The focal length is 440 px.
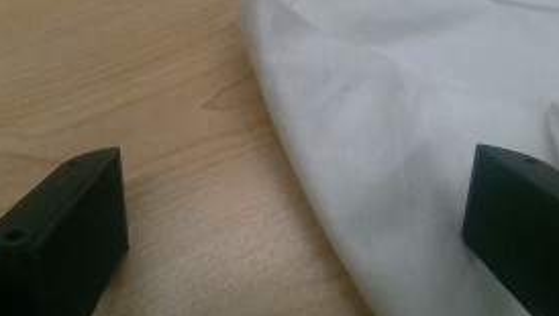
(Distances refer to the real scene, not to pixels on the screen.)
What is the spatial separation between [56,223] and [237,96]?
6.5 cm

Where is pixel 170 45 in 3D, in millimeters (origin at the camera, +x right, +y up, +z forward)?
(-30, 31, 119)

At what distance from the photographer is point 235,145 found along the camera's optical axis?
0.110 m

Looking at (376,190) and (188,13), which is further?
(188,13)

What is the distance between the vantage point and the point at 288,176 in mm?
109

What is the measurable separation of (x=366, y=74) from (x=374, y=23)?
2.9 centimetres

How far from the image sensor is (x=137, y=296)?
95 mm

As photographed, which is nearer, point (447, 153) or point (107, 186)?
point (107, 186)

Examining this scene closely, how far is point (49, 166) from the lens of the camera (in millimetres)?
103

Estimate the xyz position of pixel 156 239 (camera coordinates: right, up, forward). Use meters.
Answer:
(-0.028, -0.019, 0.100)

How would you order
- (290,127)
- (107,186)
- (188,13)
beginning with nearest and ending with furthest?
1. (107,186)
2. (290,127)
3. (188,13)

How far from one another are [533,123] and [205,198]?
3.50 inches

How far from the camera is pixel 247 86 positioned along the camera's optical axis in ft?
0.384

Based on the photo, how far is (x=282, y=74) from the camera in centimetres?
9.9

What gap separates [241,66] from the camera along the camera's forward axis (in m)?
0.119

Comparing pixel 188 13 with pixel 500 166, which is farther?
pixel 188 13

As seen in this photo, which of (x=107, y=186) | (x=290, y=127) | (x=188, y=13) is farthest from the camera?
(x=188, y=13)

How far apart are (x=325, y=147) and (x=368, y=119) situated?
1.3 cm

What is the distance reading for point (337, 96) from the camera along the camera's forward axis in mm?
99

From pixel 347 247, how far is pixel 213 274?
0.099ft

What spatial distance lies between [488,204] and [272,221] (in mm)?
45

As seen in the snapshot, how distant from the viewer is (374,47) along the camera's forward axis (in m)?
0.124

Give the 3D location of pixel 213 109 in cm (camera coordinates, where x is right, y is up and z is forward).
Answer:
(-1.7, 1.3, 11.4)
